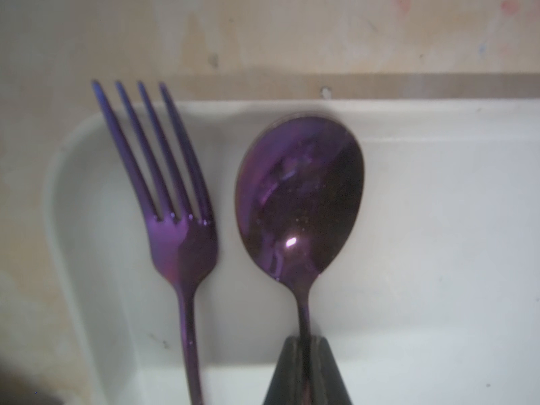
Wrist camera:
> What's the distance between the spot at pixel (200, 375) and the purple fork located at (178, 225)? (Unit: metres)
Approx. 0.059m.
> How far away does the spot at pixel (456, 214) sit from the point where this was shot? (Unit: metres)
Approx. 0.074m.
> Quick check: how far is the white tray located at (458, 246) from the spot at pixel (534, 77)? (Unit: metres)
Approx. 0.058m.
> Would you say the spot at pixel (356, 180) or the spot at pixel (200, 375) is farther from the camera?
The spot at pixel (200, 375).
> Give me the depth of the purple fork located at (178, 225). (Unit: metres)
Approx. 0.077m.
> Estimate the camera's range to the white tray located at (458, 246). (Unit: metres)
Approx. 0.076m.
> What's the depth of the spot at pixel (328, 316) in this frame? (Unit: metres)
Approx. 0.083m.
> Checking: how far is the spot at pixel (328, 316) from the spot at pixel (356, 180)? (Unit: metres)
Approx. 0.050m.
